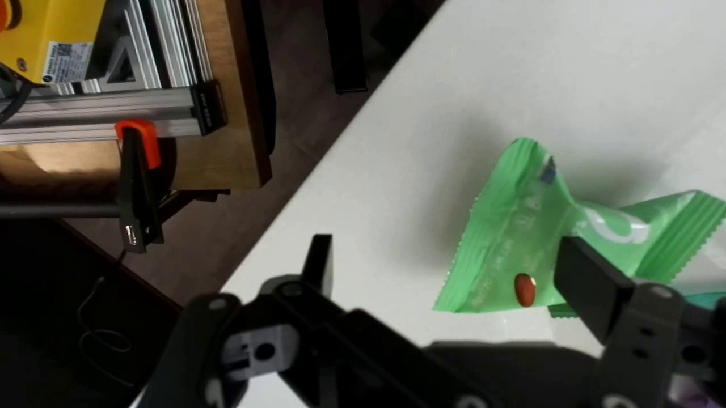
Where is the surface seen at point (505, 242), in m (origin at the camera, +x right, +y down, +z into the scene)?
(0.060, 0.016, 0.178)

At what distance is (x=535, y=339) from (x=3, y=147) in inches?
19.74

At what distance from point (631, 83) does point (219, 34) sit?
0.289 meters

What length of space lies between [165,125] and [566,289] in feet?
1.005

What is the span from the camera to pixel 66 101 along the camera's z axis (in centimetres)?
33.6

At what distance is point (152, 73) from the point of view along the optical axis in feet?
1.039

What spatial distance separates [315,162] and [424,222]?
3.194 feet

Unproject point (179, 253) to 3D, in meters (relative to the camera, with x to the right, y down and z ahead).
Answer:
(-0.636, 0.161, 1.418)

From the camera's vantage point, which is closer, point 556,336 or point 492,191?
point 492,191

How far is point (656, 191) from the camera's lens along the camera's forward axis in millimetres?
185

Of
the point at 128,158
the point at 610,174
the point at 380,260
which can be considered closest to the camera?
the point at 610,174

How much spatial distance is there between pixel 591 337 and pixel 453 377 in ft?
0.603

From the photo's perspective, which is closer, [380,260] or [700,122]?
[700,122]

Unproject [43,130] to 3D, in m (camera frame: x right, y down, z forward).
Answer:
(-0.271, -0.064, 0.350)

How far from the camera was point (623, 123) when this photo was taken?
0.176 metres

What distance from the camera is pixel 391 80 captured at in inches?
7.35

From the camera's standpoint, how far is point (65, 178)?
16.29 inches

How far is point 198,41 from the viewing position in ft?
1.069

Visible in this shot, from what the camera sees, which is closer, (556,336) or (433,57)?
(433,57)

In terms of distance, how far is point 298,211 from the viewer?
22.1 cm

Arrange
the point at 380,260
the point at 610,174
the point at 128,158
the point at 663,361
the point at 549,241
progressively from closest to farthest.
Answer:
the point at 663,361, the point at 549,241, the point at 610,174, the point at 380,260, the point at 128,158

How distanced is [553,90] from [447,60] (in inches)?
1.83

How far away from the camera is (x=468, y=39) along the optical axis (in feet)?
0.571
